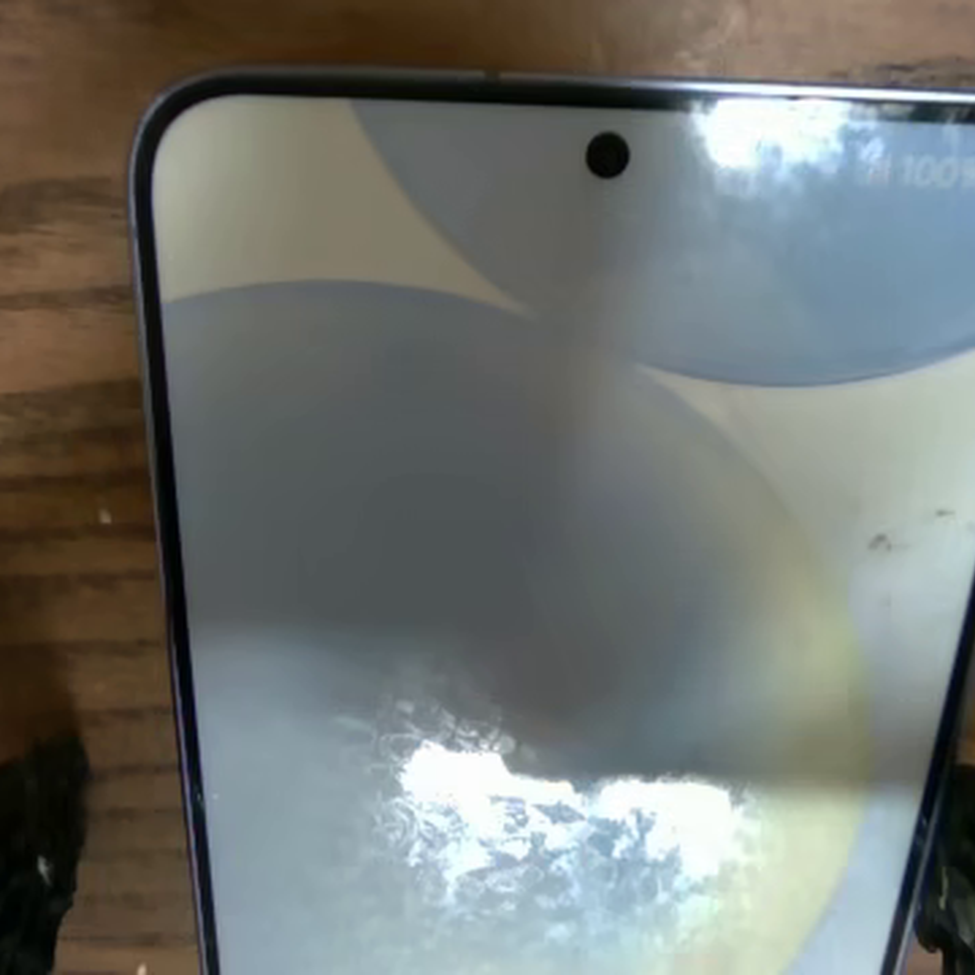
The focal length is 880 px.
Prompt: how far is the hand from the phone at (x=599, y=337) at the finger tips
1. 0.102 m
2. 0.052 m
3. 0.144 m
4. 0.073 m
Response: 2

